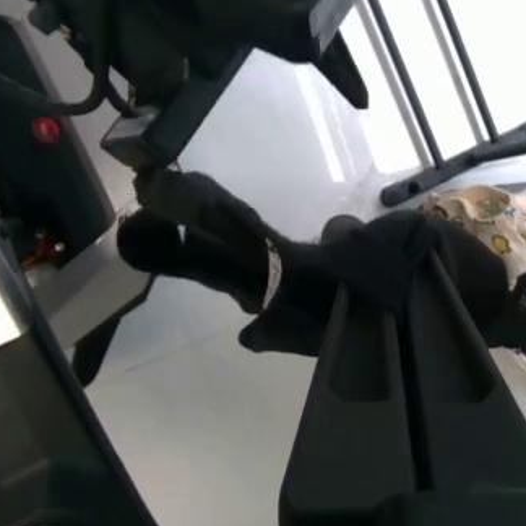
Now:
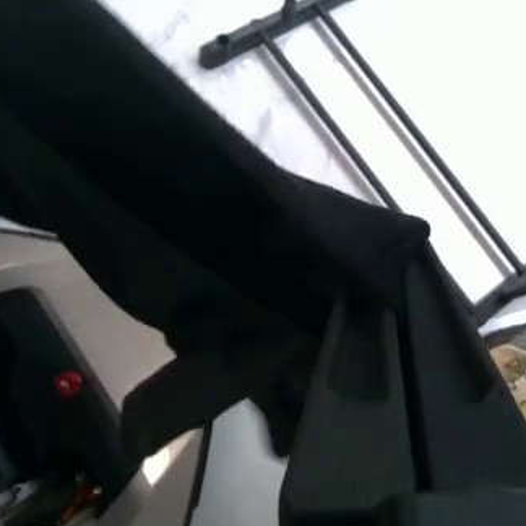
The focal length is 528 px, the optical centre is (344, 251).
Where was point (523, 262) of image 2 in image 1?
[499, 132]
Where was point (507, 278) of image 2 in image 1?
[480, 144]
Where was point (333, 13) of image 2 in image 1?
out of view
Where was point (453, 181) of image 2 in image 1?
[455, 32]
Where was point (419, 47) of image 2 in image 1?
out of view
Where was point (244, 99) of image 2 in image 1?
out of view
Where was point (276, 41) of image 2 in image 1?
out of view
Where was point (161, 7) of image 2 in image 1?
out of view
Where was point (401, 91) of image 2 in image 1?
out of view
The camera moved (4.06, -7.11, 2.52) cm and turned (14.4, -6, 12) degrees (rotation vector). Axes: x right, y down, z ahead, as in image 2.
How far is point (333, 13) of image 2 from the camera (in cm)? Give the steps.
Match in image 1: out of view, so can't triangulate
Depth ≈ 111.8 cm
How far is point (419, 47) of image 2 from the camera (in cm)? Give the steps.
Match in image 1: out of view, so can't triangulate
Depth ≈ 114.9 cm
